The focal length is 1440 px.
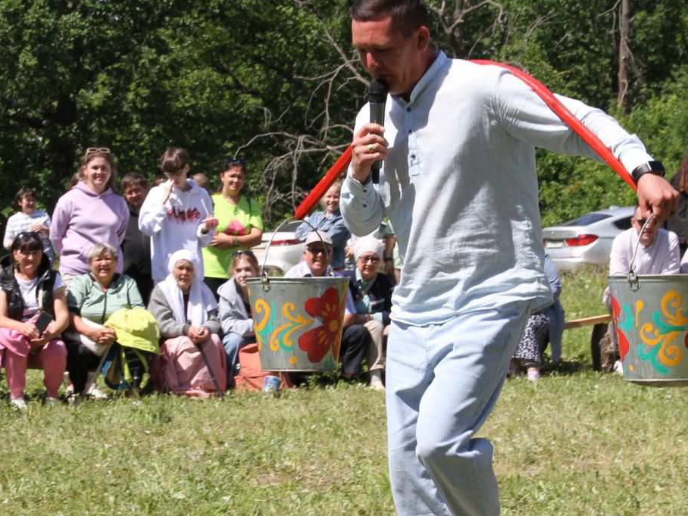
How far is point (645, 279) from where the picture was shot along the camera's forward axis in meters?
6.02

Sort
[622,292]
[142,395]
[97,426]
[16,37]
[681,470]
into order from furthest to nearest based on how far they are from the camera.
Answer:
[16,37] > [142,395] > [97,426] > [681,470] > [622,292]

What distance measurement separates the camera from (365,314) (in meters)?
12.8

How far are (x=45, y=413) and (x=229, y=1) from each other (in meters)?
30.2

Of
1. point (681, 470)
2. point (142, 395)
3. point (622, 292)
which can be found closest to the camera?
point (622, 292)

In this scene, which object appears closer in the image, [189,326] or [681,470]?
[681,470]

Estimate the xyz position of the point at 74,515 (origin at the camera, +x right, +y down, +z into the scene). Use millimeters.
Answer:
(-1319, 1261, 7003)

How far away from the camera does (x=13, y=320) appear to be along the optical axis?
11731mm

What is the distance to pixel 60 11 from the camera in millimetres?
37777

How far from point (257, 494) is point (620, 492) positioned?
185 cm

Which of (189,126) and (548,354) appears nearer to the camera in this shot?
(548,354)

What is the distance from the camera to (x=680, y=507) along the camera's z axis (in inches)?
269

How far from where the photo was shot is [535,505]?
6912 millimetres

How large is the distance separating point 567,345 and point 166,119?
2535cm

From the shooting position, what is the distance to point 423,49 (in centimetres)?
499

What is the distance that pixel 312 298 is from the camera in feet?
29.3

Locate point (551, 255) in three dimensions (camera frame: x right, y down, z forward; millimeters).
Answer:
(4000, -42, 27704)

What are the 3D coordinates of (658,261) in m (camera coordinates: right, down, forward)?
(2.27, 0.02, 10.35)

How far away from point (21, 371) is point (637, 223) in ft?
17.3

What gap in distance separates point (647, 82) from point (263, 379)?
117 ft

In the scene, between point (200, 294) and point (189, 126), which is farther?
point (189, 126)

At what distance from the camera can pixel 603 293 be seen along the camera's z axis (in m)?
21.2

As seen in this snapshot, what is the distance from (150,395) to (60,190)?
28.6 m
